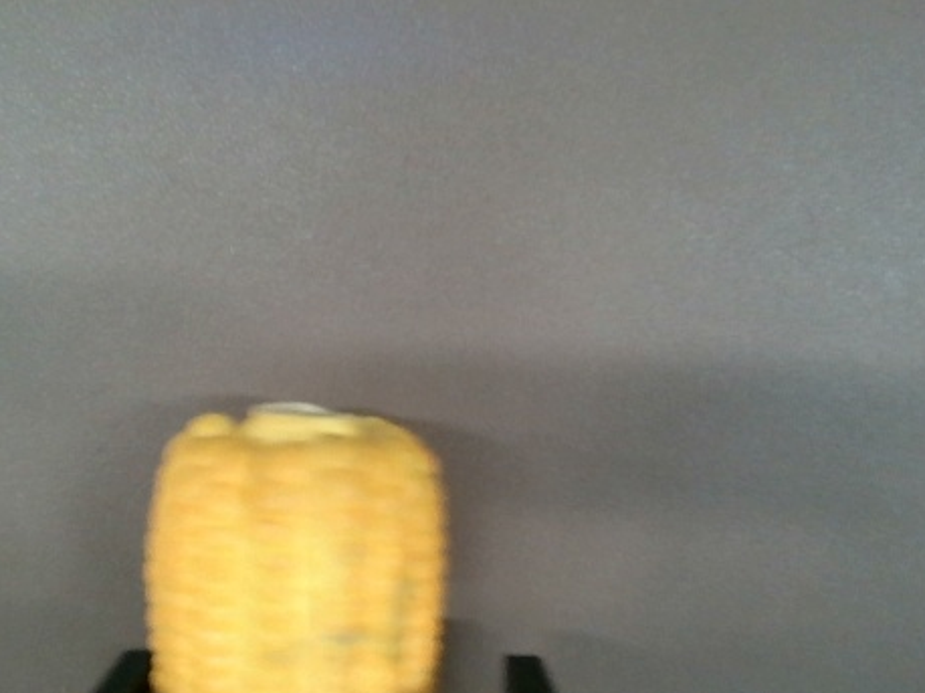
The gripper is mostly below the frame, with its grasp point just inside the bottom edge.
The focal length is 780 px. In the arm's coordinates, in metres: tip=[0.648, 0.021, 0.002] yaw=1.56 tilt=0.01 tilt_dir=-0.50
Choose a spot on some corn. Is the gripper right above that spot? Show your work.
Corn: at (293, 570)
Spot straight below the gripper: (339, 687)
Offset right in the image ≈ -0.003 m
Offset up in the image ≈ 0.040 m
Image right, in the arm's axes = (cos(yaw), sin(yaw)) = (cos(1.56), sin(1.56)) = (0.011, 1.000)
Image up, in the arm's axes = (-sin(yaw), cos(yaw)) = (-1.000, 0.011)
Move = offset right × image right + offset up × image up = -0.003 × (0.011, 1.000) + 0.040 × (-1.000, 0.011) = (-0.040, -0.003) m
New position = tip + move = (0.648, 0.021) + (-0.040, -0.003) = (0.608, 0.018) m
Length of the move = √((-0.040)² + (-0.003)²) = 0.040 m
Lined up (within 0.02 m)? 0.040 ≥ 0.02, so no
